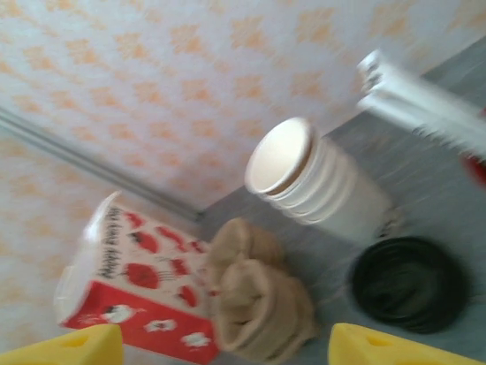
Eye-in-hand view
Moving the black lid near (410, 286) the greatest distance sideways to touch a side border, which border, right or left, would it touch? Left.
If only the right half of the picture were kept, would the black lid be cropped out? No.
